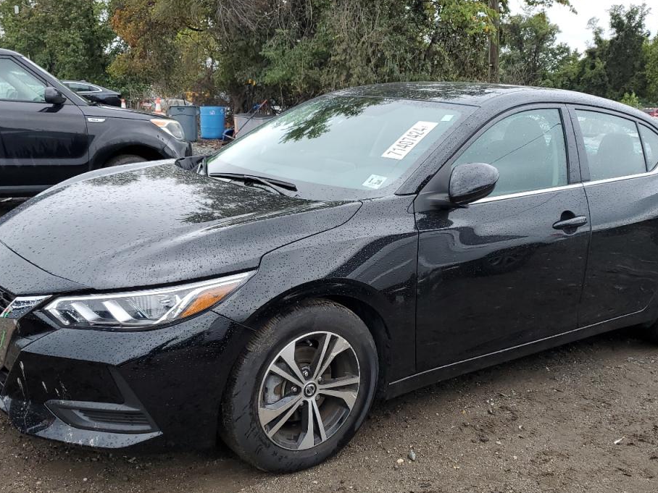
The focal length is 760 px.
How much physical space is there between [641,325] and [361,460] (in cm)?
239

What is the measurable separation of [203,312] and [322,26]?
1777cm

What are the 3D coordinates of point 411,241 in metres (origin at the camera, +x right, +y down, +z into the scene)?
(0.37, -0.02, 3.32)

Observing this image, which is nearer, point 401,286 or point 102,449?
point 102,449

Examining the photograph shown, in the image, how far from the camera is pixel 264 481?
304 centimetres

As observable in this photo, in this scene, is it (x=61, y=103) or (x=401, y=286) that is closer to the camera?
(x=401, y=286)

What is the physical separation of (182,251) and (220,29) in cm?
1927

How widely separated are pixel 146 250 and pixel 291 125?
1727 mm

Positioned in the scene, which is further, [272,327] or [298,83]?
[298,83]

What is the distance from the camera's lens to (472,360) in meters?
3.68

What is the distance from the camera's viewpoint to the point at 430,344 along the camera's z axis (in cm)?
346

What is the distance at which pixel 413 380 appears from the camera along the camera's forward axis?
3.47 metres

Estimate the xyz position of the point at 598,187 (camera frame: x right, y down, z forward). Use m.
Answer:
(1.49, -0.32, 4.16)

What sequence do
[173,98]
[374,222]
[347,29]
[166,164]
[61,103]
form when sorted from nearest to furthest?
[374,222] < [166,164] < [61,103] < [347,29] < [173,98]

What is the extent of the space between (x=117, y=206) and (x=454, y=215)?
151cm

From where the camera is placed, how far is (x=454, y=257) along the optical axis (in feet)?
11.3

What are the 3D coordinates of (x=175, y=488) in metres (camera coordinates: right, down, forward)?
(-0.61, 0.96, 2.99)

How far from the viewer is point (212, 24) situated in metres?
21.4

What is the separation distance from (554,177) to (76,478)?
8.98 feet

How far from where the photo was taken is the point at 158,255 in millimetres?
2826

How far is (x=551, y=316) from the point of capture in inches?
156

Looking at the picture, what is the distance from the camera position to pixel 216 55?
73.5ft

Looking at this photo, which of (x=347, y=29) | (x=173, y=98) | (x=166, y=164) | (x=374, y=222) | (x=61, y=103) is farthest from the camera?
(x=173, y=98)
